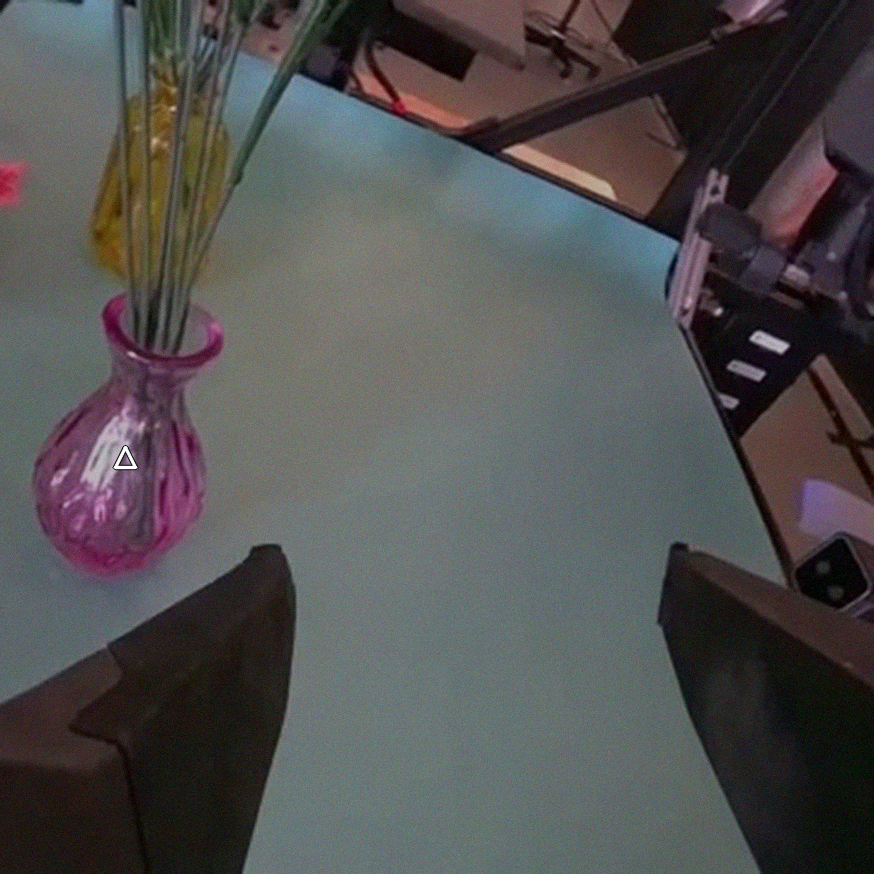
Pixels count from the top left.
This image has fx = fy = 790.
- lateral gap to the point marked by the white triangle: left by 4 inches
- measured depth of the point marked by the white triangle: 10 inches
